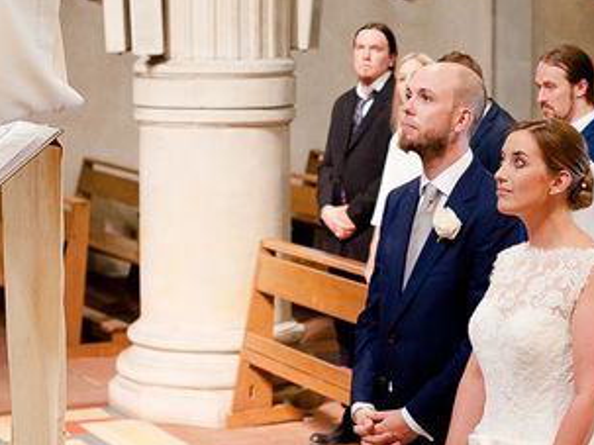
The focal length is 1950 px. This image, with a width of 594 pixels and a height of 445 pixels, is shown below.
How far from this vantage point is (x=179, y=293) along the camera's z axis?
29.4 feet

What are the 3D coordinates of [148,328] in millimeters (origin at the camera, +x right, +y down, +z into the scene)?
(-692, 492, 9071)

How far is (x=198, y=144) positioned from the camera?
8846 millimetres

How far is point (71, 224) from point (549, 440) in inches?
247

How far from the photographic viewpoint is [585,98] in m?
7.65

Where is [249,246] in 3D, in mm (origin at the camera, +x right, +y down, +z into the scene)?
(-216, 108, 8954)

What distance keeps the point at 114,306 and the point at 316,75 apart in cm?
276

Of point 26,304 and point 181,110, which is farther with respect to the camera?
point 181,110

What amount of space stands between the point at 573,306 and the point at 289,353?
3877mm

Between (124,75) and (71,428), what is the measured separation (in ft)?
16.8

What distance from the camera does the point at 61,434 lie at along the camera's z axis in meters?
4.43

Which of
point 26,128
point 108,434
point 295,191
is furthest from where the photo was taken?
point 295,191

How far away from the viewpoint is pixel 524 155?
184 inches

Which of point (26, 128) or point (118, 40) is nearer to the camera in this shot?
point (26, 128)

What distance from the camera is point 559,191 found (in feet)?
15.5

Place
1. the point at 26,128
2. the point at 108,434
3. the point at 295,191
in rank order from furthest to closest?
the point at 295,191 > the point at 108,434 > the point at 26,128

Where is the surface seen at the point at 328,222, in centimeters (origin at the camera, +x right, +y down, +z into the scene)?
(14, 0, 865)

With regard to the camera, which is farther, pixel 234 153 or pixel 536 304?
pixel 234 153

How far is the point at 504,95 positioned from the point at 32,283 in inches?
412

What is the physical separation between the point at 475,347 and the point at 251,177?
4188 millimetres

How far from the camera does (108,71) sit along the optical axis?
44.4ft

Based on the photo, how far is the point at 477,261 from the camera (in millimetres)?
5106

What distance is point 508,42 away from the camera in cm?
1459
